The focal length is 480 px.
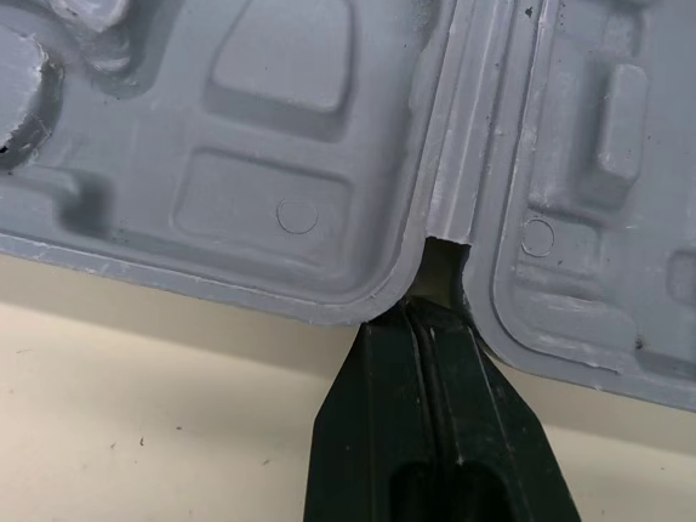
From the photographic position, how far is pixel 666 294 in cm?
9.8

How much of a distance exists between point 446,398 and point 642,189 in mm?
71

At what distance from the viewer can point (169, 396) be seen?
10.0 cm

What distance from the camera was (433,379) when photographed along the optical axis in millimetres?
67

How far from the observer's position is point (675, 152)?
0.334ft

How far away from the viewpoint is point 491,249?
0.270ft

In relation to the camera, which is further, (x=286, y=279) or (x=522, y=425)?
(x=286, y=279)

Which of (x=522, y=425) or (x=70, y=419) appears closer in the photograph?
(x=522, y=425)

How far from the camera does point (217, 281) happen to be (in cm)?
8.2

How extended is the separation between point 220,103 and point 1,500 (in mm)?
91

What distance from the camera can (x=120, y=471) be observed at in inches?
3.87

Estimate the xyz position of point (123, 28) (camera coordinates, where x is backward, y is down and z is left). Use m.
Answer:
(-0.093, -0.045, 0.043)

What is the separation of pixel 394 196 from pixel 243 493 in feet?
0.22

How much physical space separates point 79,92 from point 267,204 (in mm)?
42

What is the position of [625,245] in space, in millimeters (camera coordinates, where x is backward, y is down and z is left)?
(-99, -3, -59)

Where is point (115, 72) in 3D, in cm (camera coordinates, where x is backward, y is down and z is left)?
(-9.4, -3.7, 4.5)

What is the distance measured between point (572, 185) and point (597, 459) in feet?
0.20

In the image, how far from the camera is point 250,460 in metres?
0.10

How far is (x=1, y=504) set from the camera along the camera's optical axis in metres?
0.10

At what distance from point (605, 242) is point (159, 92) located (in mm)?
96
